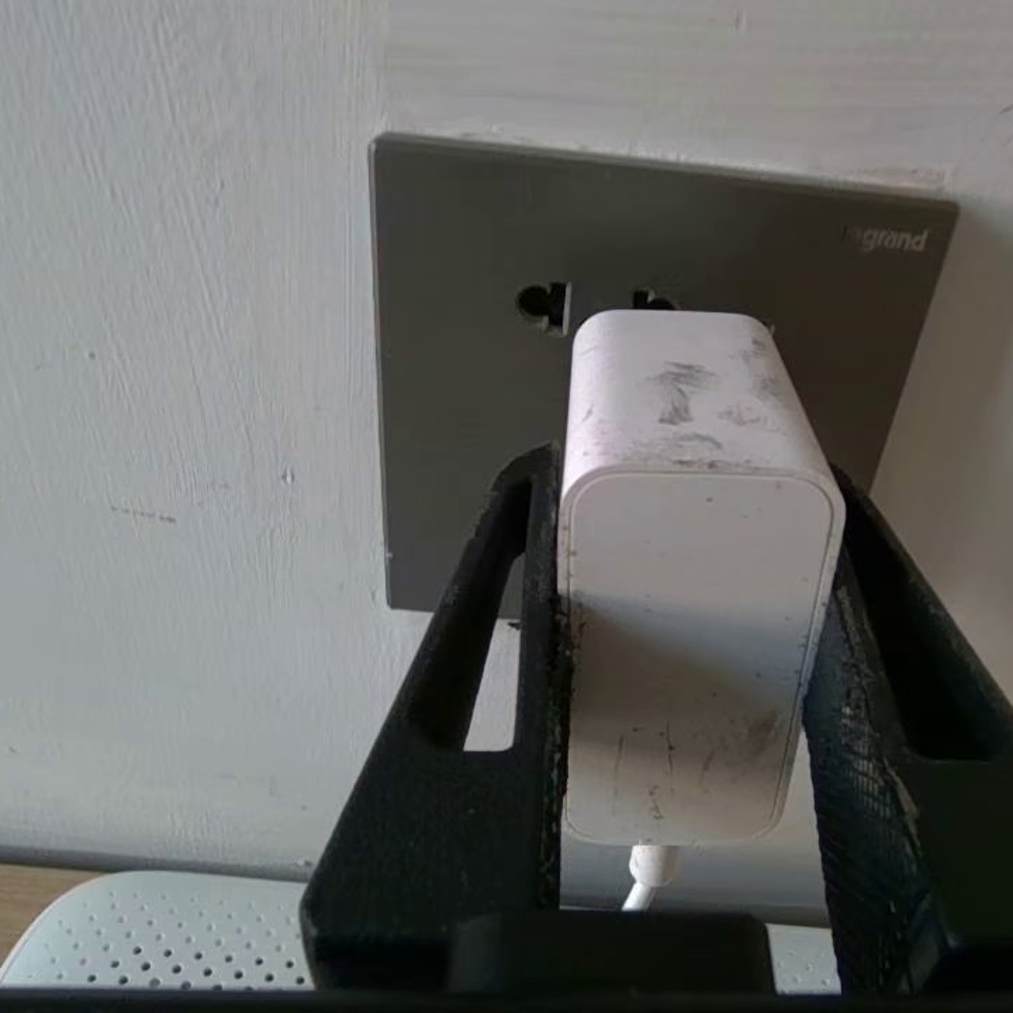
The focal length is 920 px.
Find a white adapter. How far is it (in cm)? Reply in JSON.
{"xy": [702, 501], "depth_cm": 9.0}
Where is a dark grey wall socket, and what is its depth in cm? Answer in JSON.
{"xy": [533, 237], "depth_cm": 13.9}
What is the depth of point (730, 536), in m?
0.092
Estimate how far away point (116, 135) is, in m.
0.144
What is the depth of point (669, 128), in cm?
13.9
